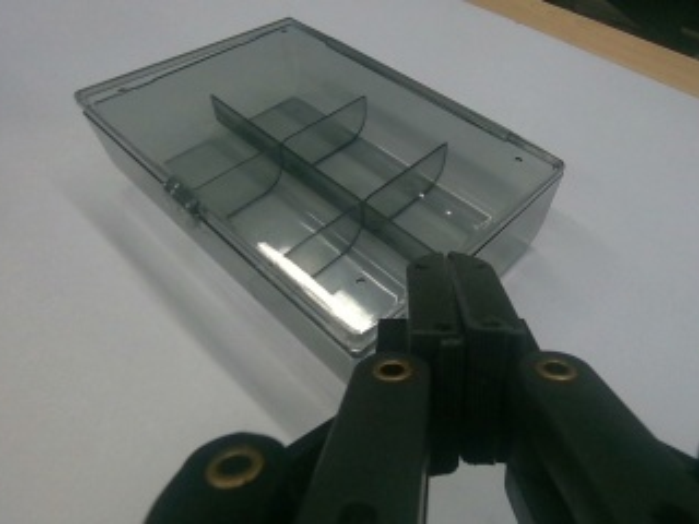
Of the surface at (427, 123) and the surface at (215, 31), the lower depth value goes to the surface at (427, 123).
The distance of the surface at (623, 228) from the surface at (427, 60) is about 18.5 cm.
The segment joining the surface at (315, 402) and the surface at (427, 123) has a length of 14.3 cm.
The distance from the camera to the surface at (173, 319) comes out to 20.7 cm.
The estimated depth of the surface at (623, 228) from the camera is 23.2 cm.
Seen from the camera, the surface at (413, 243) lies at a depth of 21.8 cm.
